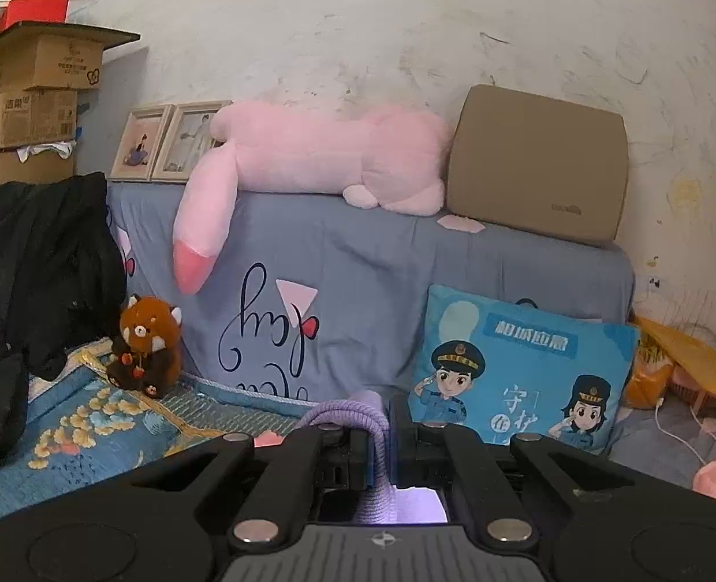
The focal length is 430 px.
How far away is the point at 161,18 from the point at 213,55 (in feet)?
1.11

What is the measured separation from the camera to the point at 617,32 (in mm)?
769

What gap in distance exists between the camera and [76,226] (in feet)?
3.29

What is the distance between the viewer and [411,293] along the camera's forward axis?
0.88m

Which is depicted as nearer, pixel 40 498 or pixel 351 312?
pixel 40 498

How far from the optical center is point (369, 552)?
2.00 inches

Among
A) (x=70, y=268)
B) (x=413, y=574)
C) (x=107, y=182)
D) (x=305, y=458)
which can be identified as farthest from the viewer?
(x=107, y=182)

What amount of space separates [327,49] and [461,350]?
839mm

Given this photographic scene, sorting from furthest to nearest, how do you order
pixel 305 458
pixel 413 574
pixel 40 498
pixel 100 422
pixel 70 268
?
pixel 70 268 → pixel 100 422 → pixel 40 498 → pixel 305 458 → pixel 413 574

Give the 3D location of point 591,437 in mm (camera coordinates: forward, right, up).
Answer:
(667, 423, -266)

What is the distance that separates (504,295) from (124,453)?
32.57 inches

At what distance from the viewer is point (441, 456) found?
0.09m

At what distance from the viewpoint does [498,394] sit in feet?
2.34

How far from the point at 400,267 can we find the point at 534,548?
83.5 centimetres

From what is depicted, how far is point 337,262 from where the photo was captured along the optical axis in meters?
0.93

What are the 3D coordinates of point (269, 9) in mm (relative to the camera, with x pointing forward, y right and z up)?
(1040, -270, 820)

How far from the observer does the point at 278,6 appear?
103.0cm

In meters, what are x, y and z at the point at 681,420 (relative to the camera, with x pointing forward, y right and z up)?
(0.627, 0.622, -0.248)

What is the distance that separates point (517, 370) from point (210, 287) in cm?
73.3

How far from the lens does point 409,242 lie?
873 millimetres

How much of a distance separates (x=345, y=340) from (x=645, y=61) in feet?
3.28

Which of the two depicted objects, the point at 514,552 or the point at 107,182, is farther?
the point at 107,182

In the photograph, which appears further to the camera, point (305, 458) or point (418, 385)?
point (418, 385)
